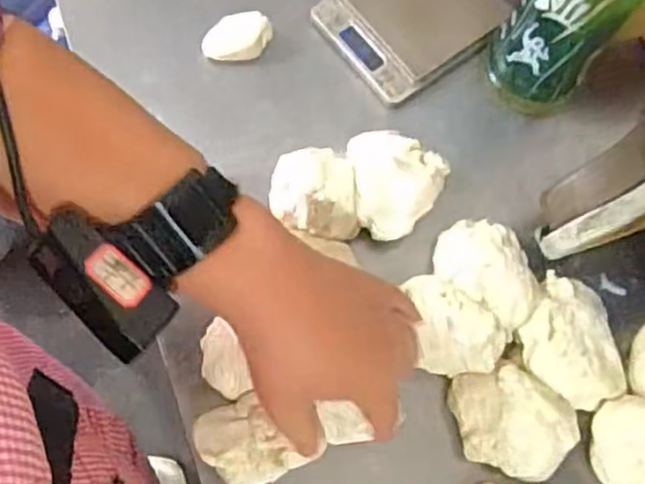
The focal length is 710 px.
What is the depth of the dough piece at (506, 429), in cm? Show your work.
Endpoints: (454, 420), (578, 420)
Real size: about 8.1 cm
Size in pixels = 578 - 454 = 124 px
Distance from the camera = focal length * real size / size in pixels = 710 * 8.1 / 124 = 46.4 cm
